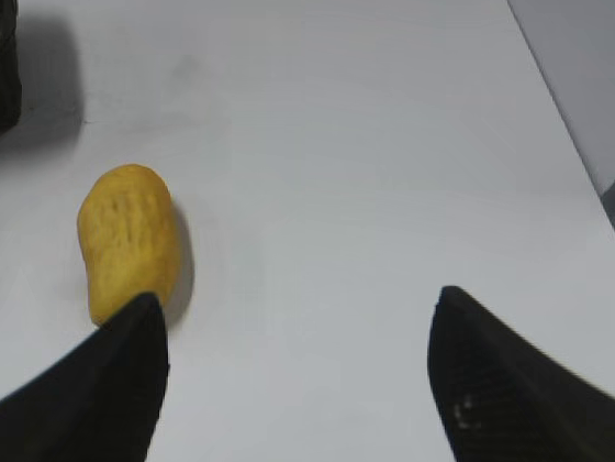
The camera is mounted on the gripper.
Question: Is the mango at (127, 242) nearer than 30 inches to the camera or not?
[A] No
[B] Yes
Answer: [B]

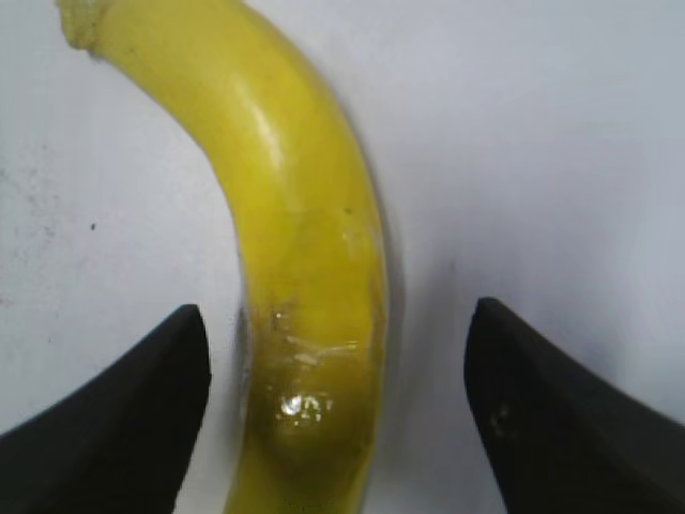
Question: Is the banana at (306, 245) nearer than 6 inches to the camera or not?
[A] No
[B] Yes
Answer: [B]

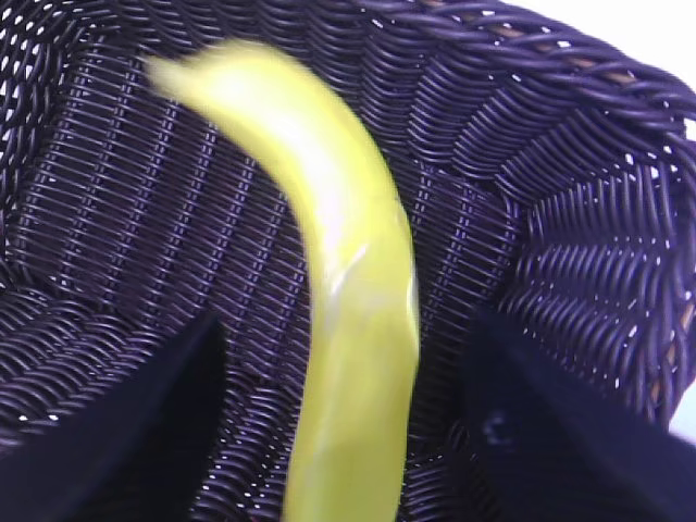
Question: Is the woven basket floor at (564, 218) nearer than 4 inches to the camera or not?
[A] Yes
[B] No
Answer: [B]

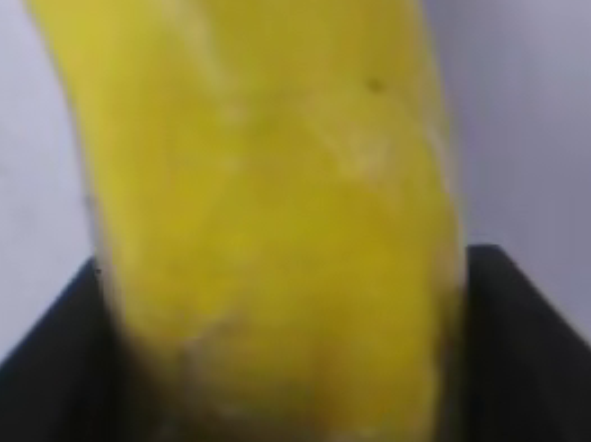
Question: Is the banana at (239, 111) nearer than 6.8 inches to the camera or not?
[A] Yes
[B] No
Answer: [A]

